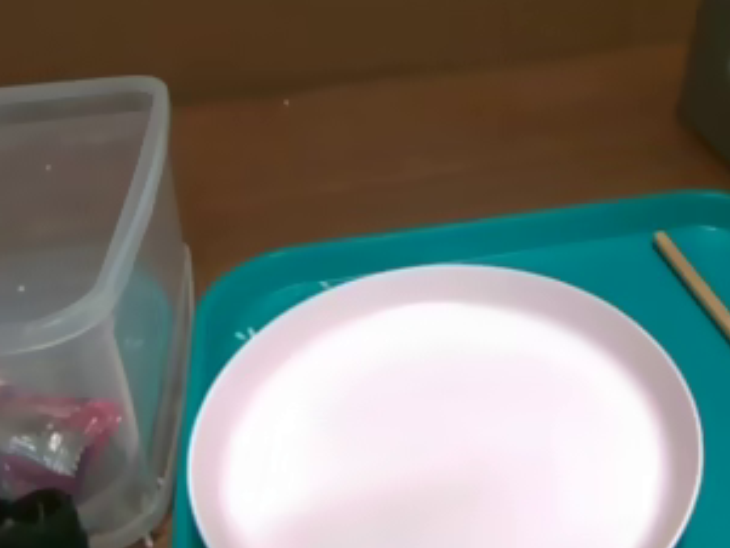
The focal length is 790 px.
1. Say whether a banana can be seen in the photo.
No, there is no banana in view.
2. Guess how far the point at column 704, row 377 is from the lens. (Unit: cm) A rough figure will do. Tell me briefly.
I'd say 32 cm.
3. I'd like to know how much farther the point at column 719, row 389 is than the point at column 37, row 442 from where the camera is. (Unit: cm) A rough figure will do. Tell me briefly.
6 cm.
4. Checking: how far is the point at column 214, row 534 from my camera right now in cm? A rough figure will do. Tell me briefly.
26 cm from the camera.
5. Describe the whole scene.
A large pale pink or white dish sits on a teal tray, with a thin tan stick lying near the tray's right side. To the left is a clear plastic container with a shiny pink and silver item visible at its lower part. Everything rests on a brown surface, and a dark object is partly visible in the upper right corner.
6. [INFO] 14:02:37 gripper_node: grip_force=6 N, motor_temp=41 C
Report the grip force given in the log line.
The grip force is 6 N.
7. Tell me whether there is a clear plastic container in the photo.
Yes, a clear plastic container is in view on the left.
